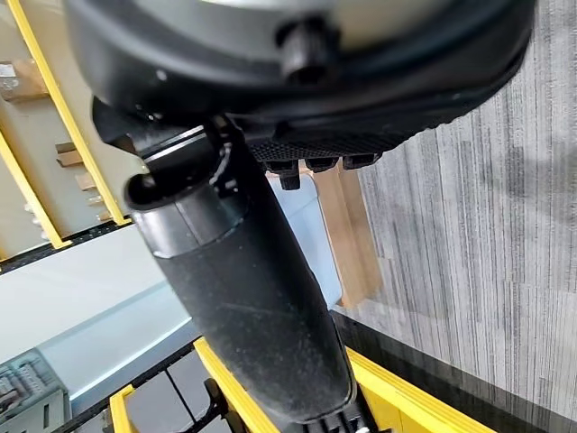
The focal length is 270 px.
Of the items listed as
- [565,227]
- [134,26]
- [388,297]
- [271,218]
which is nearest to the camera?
[134,26]

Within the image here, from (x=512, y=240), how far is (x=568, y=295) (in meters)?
0.15

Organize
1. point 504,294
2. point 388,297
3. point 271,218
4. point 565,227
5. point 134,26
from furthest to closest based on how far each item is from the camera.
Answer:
point 388,297 → point 504,294 → point 565,227 → point 271,218 → point 134,26

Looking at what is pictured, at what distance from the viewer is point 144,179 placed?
0.207 feet

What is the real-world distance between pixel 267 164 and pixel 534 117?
591 mm

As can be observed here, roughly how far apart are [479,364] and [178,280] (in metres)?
1.00

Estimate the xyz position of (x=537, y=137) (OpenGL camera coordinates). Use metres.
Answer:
(0.444, 0.156, -0.478)

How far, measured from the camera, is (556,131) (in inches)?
17.95

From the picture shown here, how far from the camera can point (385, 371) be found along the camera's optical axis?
0.89m

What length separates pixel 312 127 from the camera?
0.205 feet

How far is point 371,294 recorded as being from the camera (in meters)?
1.01

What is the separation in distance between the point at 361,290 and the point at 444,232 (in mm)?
320

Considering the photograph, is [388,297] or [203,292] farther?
[388,297]

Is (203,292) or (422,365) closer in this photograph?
(203,292)

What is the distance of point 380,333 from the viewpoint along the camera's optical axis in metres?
1.07

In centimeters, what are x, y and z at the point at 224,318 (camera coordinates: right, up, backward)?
(-1.5, -2.2, -6.4)

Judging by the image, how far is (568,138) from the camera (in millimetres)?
447

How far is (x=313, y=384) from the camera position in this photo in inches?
2.99

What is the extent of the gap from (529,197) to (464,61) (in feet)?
2.11

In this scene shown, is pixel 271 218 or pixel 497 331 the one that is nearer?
pixel 271 218

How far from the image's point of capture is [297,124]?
0.199 feet

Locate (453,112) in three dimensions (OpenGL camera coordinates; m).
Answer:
(0.037, 0.026, -0.061)
